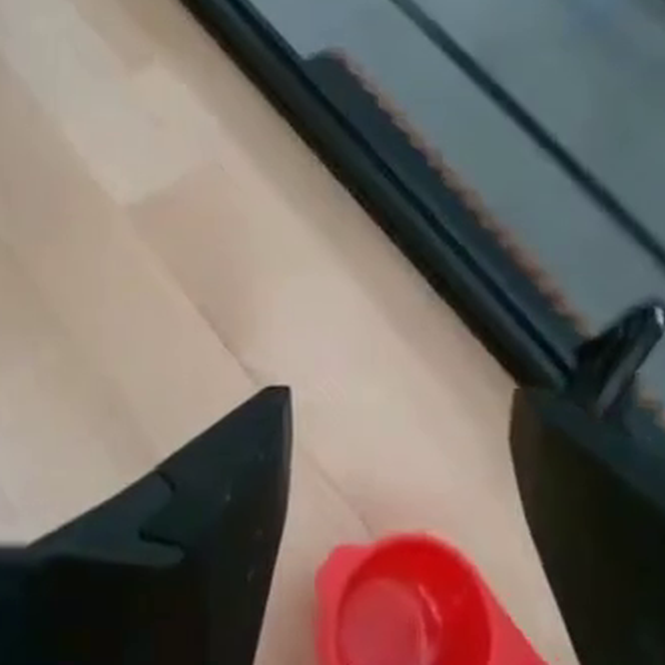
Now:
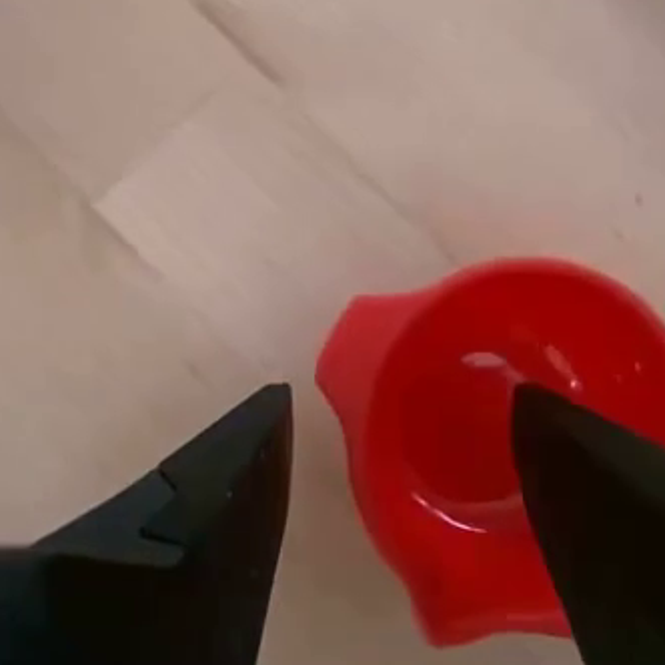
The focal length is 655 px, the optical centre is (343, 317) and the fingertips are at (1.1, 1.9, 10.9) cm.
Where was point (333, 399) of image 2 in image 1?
[320, 604]
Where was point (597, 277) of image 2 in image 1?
[449, 548]
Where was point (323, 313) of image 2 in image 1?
[304, 559]
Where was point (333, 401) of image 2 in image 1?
[320, 606]
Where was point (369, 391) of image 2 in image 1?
[335, 604]
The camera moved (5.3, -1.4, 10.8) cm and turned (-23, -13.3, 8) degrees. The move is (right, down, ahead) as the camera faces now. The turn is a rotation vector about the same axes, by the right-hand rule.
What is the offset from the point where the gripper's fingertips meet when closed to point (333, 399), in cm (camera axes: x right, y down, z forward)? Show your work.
Match in image 1: (320, 604)
Lens distortion: small
Without the rotation = (320, 604) rotated by (23, 13.3, -8) degrees = (491, 317)
Disparity in x = 491 - 333 = 158 px
Pixels from centre = 491 - 343 = 148 px
Depth = (focal length * move right - pixels from centre * move ahead) / disparity = (655 * 5.3 - 148 * 10.8) / 158 = (3471.5 - 1598.4) / 158 = 1873.1 / 158 = 11.9 cm
Right of the camera = (x - centre x) * depth / focal length = (333 - 343) * 11.9 / 655 = -0.2 cm
Down from the camera = (y - centre y) * depth / focal length = (399 - 317) * 11.9 / 655 = 1.5 cm
From the fingertips = (right, down, depth) - fingertips = (-0.2, 1.5, 11.9) - (1.1, 1.9, 10.9) = (-1.3, -0.4, 1.0) cm
Between the fingers? maybe
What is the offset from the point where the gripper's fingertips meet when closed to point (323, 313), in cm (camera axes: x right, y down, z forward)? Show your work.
Match in image 1: (304, 559)
Lens distortion: small
Without the rotation = (304, 559) rotated by (23, 13.3, -8) degrees = (471, 280)
Disparity in x = 471 - 323 = 148 px
Pixels from centre = 471 - 343 = 128 px
Depth = (focal length * move right - pixels from centre * move ahead) / disparity = (655 * 5.3 - 128 * 10.8) / 148 = (3471.5 - 1382.4) / 148 = 2089.1 / 148 = 14.1 cm
Right of the camera = (x - centre x) * depth / focal length = (323 - 343) * 14.1 / 655 = -0.4 cm
Down from the camera = (y - centre y) * depth / focal length = (313 - 317) * 14.1 / 655 = -0.1 cm
From the fingertips = (right, down, depth) - fingertips = (-0.4, -0.1, 14.1) - (1.1, 1.9, 10.9) = (-1.5, -2.0, 3.2) cm
Between the fingers? no
